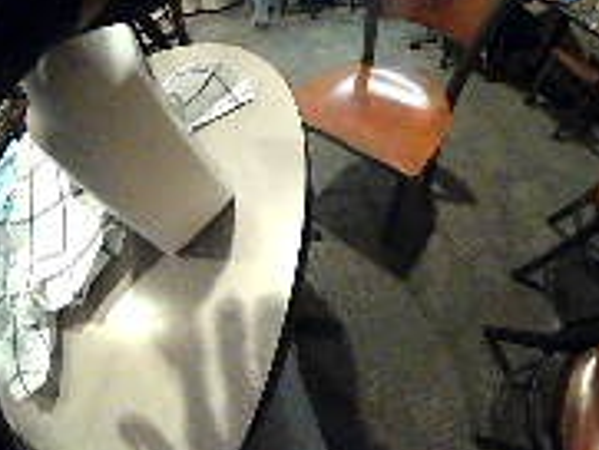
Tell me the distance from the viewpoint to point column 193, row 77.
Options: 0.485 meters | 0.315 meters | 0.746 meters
0.315 meters
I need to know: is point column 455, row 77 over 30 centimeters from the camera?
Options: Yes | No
Yes
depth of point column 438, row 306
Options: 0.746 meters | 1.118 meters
0.746 meters
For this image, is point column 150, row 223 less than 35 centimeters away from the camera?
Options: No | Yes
Yes
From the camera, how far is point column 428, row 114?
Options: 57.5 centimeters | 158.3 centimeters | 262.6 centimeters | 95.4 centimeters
57.5 centimeters
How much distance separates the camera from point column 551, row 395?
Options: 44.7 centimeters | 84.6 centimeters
44.7 centimeters
